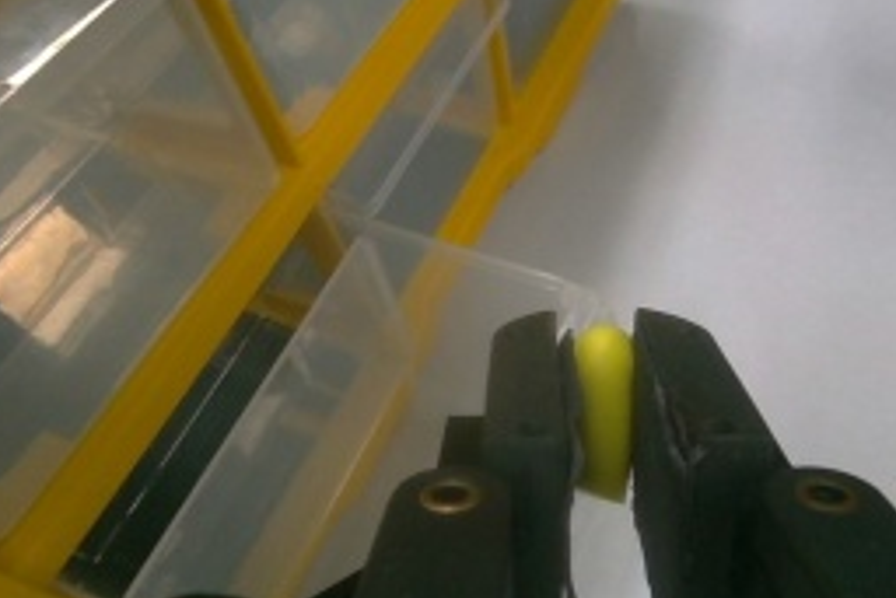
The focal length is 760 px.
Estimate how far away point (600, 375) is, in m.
0.090
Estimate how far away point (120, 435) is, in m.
0.174
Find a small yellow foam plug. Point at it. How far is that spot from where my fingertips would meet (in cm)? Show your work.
Where the fingertips would meet: at (591, 372), depth: about 11.2 cm
Small yellow foam plug: at (600, 347), depth: about 9.1 cm
Ahead = object depth - fingertip depth = 9.1 - 11.2 = -2.1 cm
Right of the fingertips: about -0.1 cm
Down from the fingertips: about -0.4 cm
Total distance = sqrt(ahead^2 + right^2 + down^2) = sqrt((-2.1)^2 + (-0.1)^2 + (-0.4)^2) = 2.1 cm
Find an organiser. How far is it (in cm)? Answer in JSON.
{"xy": [22, 197], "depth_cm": 14.1}
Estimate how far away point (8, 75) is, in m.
0.128
